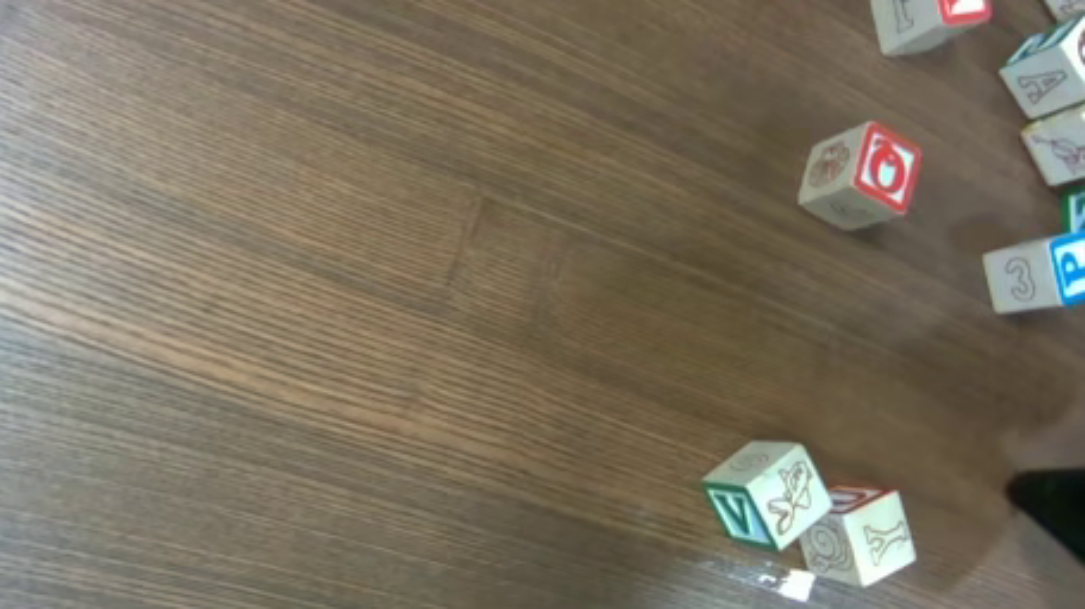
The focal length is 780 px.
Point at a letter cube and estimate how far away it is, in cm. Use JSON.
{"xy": [1062, 65], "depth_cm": 34.8}
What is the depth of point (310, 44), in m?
0.273
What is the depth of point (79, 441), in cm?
24.4
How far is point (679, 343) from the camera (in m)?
0.311
